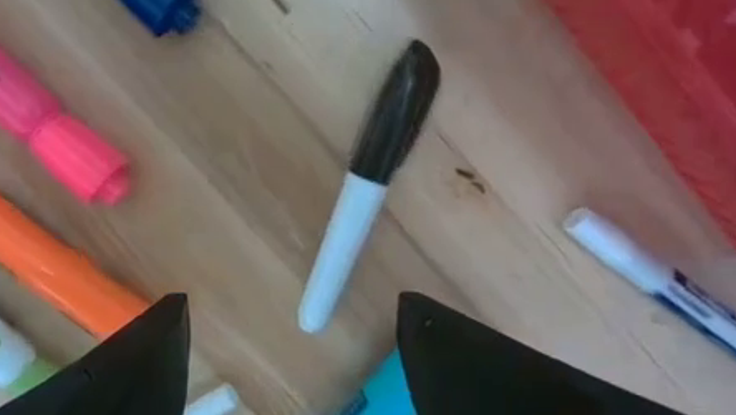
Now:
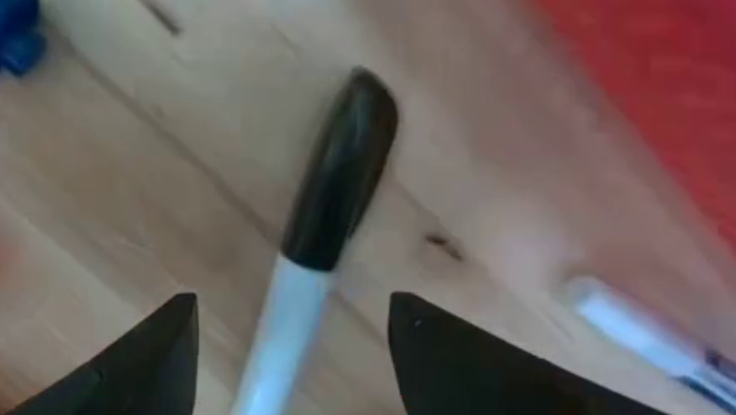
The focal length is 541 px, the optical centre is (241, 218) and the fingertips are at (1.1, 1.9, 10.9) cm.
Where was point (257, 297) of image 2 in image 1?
[327, 209]
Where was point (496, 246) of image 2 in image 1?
[511, 181]
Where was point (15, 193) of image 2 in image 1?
[163, 118]
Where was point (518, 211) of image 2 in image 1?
[529, 155]
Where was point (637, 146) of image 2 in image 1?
[621, 111]
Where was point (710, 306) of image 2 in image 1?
[679, 238]
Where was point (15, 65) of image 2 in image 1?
[180, 27]
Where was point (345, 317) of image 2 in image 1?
[393, 230]
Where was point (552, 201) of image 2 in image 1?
[555, 148]
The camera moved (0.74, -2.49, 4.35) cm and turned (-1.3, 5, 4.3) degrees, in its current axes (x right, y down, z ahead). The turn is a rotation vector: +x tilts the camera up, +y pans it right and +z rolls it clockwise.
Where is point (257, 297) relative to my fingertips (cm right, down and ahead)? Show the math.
In image 1: (327, 209)
Lens distortion: small
With the camera's turn undone = (327, 209) rotated by (1.3, -5, -4.3) degrees = (278, 192)
Disparity in y = 192 - 297 = -105 px
Pixels from centre = 192 - 218 = -26 px
Depth = (focal length · move down - pixels from centre · move ahead) / disparity = (541 · (-2.49) - (-26) · 4.35) / (-105) = (-1347.09 - (-113.1)) / (-105) = -1233.99 / (-105) = 11.8 cm
Right of the camera = (x - centre x) · depth / focal length = (257 - 241) · 11.8 / 541 = 0.3 cm
Down from the camera = (y - centre y) · depth / focal length = (297 - 218) · 11.8 / 541 = 1.7 cm
From the fingertips = (right, down, depth) - fingertips = (0.3, 1.7, 11.8) - (1.1, 1.9, 10.9) = (-0.8, -0.2, 0.9) cm
Would the fingertips close on that exact spot? maybe
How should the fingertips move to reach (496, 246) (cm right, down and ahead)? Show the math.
In image 1: (511, 181)
Lens distortion: small
With the camera's turn undone = (511, 181) rotated by (1.3, -5, -4.3) degrees = (451, 153)
Disparity in y = 153 - 246 = -93 px
Pixels from centre = 153 - 218 = -65 px
Depth = (focal length · move down - pixels from centre · move ahead) / disparity = (541 · (-2.49) - (-65) · 4.35) / (-93) = (-1347.09 - (-282.75)) / (-93) = -1064.34 / (-93) = 11.4 cm
Right of the camera = (x - centre x) · depth / focal length = (496 - 241) · 11.4 / 541 = 5.4 cm
Down from the camera = (y - centre y) · depth / focal length = (246 - 218) · 11.4 / 541 = 0.6 cm
From the fingertips = (right, down, depth) - fingertips = (5.4, 0.6, 11.4) - (1.1, 1.9, 10.9) = (4.3, -1.3, 0.5) cm
Would the fingertips close on that exact spot? maybe
